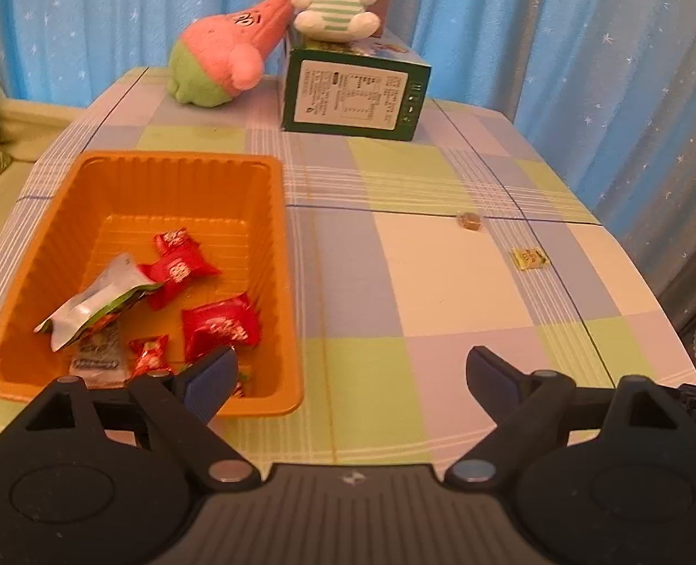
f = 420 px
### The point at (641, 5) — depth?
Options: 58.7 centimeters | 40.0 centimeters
58.7 centimeters

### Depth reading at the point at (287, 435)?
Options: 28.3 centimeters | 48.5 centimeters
28.3 centimeters

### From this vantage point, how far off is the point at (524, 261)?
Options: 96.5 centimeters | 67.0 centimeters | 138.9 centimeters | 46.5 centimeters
46.5 centimeters

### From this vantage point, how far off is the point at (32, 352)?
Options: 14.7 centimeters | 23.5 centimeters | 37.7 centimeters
23.5 centimeters

